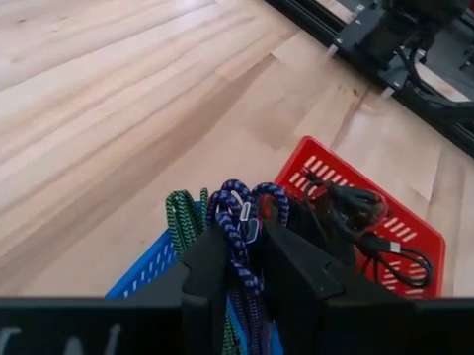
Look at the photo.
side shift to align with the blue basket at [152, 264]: 47 mm to the left
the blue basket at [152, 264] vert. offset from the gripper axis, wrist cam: 50 mm down
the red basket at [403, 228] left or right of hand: right
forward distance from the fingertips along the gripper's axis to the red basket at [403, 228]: 155 mm
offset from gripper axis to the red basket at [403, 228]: 154 mm to the right, then 81 mm down
